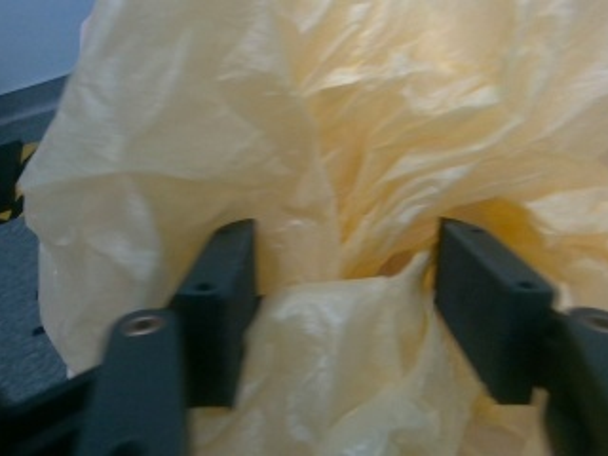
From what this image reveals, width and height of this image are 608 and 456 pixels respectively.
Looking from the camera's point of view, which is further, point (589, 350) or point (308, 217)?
point (308, 217)

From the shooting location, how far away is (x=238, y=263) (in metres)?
0.09

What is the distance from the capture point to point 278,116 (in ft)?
0.36

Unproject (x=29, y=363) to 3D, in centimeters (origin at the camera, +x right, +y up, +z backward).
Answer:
(-51.6, -25.6, -76.7)

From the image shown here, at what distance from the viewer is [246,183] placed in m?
0.11

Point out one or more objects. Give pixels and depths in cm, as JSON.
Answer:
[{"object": "bag", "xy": [358, 114], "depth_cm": 13.2}]

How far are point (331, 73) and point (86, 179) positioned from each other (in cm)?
8.4

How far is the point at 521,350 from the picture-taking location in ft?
0.25

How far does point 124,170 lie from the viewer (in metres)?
0.10

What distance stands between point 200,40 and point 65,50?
1.47 metres

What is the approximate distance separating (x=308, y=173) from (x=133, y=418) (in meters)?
0.08

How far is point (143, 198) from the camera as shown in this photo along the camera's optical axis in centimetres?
9.8

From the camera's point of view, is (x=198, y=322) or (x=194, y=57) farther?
(x=194, y=57)

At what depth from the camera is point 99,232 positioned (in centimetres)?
10.2

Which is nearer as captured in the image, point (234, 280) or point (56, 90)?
point (234, 280)

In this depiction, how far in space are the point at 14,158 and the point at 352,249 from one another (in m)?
1.37

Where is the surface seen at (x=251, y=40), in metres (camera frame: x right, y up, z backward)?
(-0.013, 0.048, -0.105)

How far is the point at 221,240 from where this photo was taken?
0.10 meters
